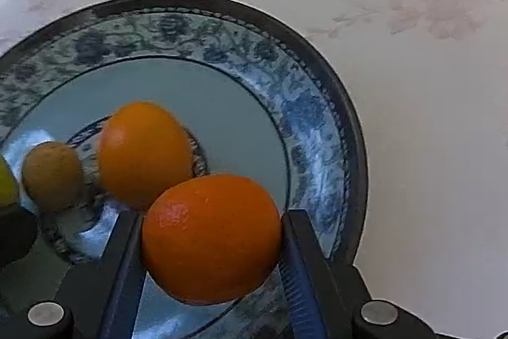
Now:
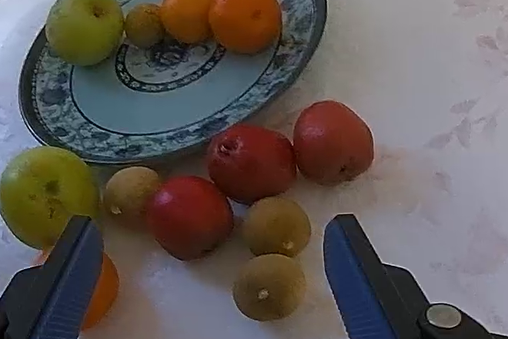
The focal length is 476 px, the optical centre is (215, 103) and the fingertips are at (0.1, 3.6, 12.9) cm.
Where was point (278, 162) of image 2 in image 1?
out of view
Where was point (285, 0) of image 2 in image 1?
[302, 146]
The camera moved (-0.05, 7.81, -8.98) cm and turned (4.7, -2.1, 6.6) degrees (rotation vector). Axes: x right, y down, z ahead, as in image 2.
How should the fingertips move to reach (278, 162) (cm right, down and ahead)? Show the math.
Match in image 1: out of view, so can't triangulate
Depth by eye ≈ 16.9 cm
Right of the camera = (x − centre x) × depth ÷ focal length = (278 − 215) × 16.9 ÷ 476 = 2.2 cm
Down from the camera = (y − centre y) × depth ÷ focal length = (162 − 103) × 16.9 ÷ 476 = 2.1 cm
Offset = (right, down, depth) − fingertips = (2.2, 2.1, 16.9) − (0.1, 3.6, 12.9) = (2.1, -1.5, 4.0) cm
Would the fingertips close on that exact spot? no
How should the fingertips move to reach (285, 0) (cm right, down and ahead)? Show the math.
Match in image 1: (302, 146)
Lens distortion: small
Without the rotation = (302, 146) rotated by (-4.7, 2.1, -6.6) degrees = (328, 175)
Disparity in y = 175 − 0 = 175 px
Pixels from centre = 175 − 103 = 72 px
Depth = (focal length × move down − pixels from centre × move ahead) ÷ disparity = (476 × 7.81 − 72 × (-8.98)) ÷ 175 = (3717.56 − (-646.56)) ÷ 175 = 4364.12 ÷ 175 = 24.9 cm
Right of the camera ≈ 3.8 cm
Down from the camera ≈ -5.5 cm
Offset = (right, down, depth) − fingertips = (3.8, -5.5, 24.9) − (0.1, 3.6, 12.9) = (3.7, -9.1, 12.0) cm
Would the fingertips close on that exact spot? no
